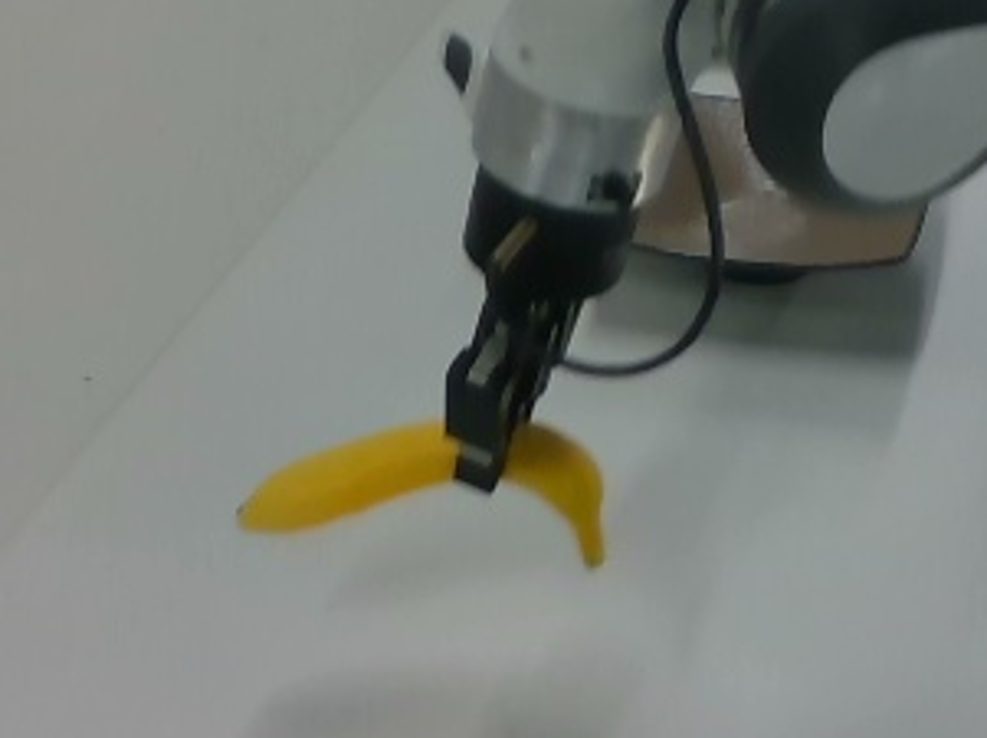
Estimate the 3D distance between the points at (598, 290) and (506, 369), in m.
0.06
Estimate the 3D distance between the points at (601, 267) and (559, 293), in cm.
2.2
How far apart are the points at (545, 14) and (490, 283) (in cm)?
13.4
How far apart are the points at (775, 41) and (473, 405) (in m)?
0.23
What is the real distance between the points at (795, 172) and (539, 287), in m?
0.15
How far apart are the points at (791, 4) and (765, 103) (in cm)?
3.7
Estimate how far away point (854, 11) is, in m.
0.72
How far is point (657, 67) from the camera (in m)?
0.81
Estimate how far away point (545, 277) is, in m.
0.87
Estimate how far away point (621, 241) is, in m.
0.88
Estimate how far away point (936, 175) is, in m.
0.74
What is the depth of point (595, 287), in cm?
88.1
